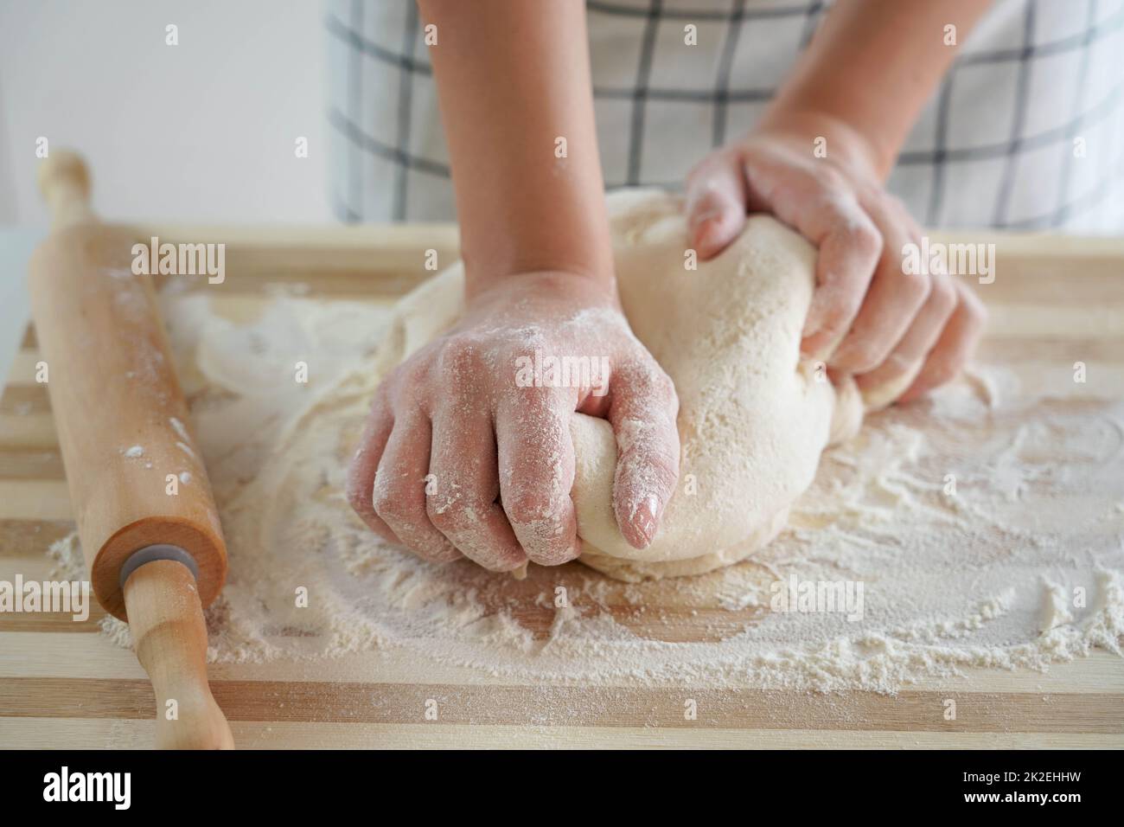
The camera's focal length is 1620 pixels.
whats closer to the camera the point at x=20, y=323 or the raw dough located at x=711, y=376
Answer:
The raw dough located at x=711, y=376, by the look of it.
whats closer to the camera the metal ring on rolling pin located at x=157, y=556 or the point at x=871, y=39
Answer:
The metal ring on rolling pin located at x=157, y=556, by the look of it.
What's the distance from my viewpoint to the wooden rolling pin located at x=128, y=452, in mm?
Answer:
Somewhere near 519 millimeters.
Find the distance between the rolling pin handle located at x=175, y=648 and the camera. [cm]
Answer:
Roughly 47.8 centimeters from the viewpoint.
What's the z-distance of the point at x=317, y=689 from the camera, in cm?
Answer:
It's about 49.6 centimeters away.
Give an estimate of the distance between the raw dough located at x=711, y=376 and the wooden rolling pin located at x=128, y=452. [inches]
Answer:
About 7.6 inches apart.
